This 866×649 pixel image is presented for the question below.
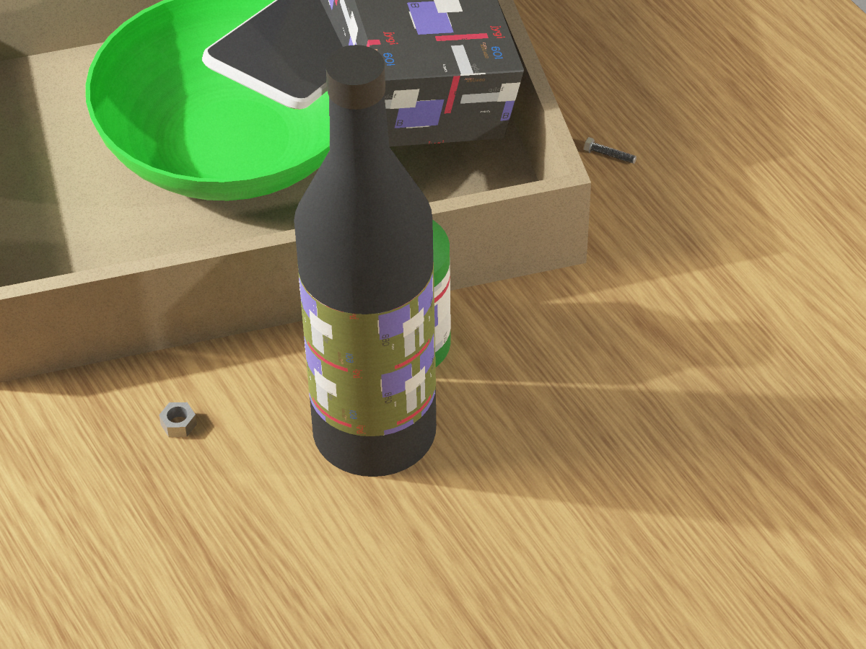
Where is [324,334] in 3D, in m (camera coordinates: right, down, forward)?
(-0.061, 0.006, 1.250)

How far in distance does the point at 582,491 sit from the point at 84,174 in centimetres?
41.8

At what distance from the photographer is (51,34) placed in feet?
5.147

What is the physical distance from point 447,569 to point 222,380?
7.85 inches

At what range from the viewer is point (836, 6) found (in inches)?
63.22

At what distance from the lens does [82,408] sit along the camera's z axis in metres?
1.375

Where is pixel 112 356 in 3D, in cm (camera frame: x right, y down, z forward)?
(-20.1, 2.0, 139.8)

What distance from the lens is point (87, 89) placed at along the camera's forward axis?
147.1cm

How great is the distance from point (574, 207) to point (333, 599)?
0.301 metres

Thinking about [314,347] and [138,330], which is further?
[138,330]

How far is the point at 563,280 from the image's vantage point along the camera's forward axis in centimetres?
143.8

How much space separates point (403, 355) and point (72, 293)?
222mm

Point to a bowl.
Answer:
(198, 107)

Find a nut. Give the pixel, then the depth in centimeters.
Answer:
(175, 412), 136.6 centimeters

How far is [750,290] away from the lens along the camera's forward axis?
1430mm

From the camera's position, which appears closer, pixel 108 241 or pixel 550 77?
pixel 108 241

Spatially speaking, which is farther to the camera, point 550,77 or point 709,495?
point 550,77

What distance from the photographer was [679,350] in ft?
4.589

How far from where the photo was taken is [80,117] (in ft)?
5.043
